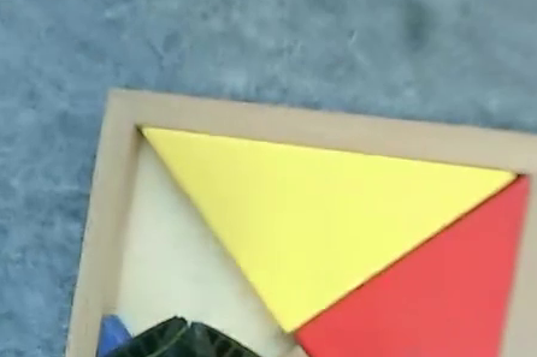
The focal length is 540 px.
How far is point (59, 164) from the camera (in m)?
0.163
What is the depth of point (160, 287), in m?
0.155
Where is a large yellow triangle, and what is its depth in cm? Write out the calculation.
Pixel: (318, 213)
Endpoints: (307, 321), (329, 150)
Size in the image = √((329 − 307)² + (321 − 150)²) = 172 px
Actual size ≈ 4.5 cm
Distance = focal length × actual size / size in the image = 540 × 4.5 / 172 = 14.1 cm
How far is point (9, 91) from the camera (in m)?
0.166
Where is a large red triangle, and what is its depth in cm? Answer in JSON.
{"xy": [414, 352], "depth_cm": 13.5}
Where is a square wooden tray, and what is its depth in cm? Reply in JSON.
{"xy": [100, 203], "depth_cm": 15.1}
